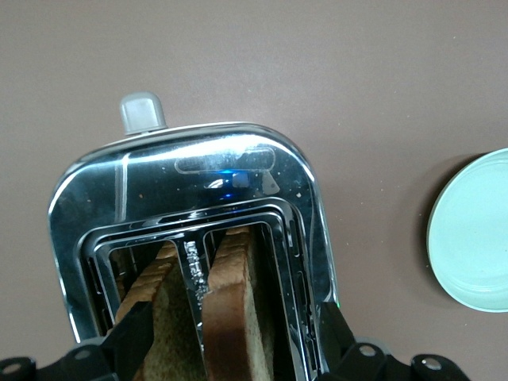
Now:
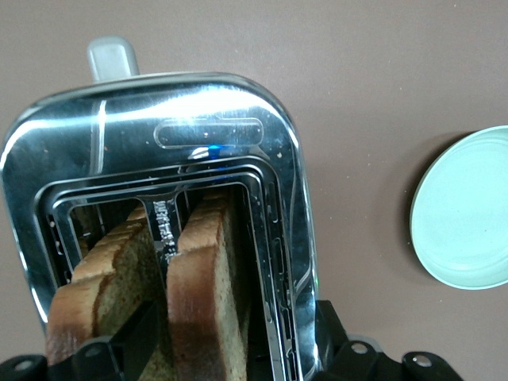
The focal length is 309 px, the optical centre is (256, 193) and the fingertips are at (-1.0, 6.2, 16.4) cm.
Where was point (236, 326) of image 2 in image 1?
[263, 358]
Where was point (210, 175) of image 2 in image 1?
[235, 215]
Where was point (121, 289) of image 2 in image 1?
[157, 331]
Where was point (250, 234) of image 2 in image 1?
[273, 268]
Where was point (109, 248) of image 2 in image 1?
[145, 290]
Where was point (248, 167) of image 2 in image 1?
[269, 207]
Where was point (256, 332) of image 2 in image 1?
[282, 364]
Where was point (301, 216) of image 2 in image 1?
[321, 250]
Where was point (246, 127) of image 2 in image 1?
[267, 171]
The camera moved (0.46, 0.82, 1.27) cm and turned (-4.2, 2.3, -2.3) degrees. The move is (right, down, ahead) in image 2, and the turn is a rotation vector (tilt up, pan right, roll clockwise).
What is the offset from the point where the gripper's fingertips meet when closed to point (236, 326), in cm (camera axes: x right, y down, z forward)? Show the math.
Same point in image 1: (263, 358)
Lens distortion: small
Without the rotation = (263, 358) rotated by (4.2, -2.3, 2.3) degrees = (245, 330)
Disparity in x = 245 - 236 = 9 px, too small to triangulate
Estimated depth ≈ 15.5 cm
Right of the camera = (x - centre x) · depth / focal length = (236 - 256) · 15.5 / 309 = -1.0 cm
Down from the camera = (y - centre y) · depth / focal length = (326 - 193) · 15.5 / 309 = 6.7 cm
From the fingertips = (right, down, depth) - fingertips = (-1.0, 6.7, 15.5) - (-1.0, 6.2, 16.4) = (0.0, 0.5, -0.9) cm
Between the fingers? yes
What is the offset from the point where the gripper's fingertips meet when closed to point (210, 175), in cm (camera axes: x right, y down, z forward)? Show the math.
Same point in image 1: (235, 215)
Lens distortion: small
Without the rotation = (235, 215) rotated by (4.2, -2.3, 2.3) degrees = (222, 191)
Disparity in y = 191 - 175 = 16 px
Pixels from centre = 191 - 193 = -2 px
Depth = (focal length · move down - pixels from centre · move ahead) / disparity = (309 · 0.82 - (-2) · 1.27) / 16 = (253.38 - (-2.54)) / 16 = 255.92 / 16 = 16.0 cm
Right of the camera = (x - centre x) · depth / focal length = (210 - 256) · 16.0 / 309 = -2.4 cm
Down from the camera = (y - centre y) · depth / focal length = (175 - 193) · 16.0 / 309 = -0.9 cm
From the fingertips = (right, down, depth) - fingertips = (-2.4, -0.9, 16.0) - (-1.0, 6.2, 16.4) = (-1.4, -7.1, -0.4) cm
Between the fingers? no
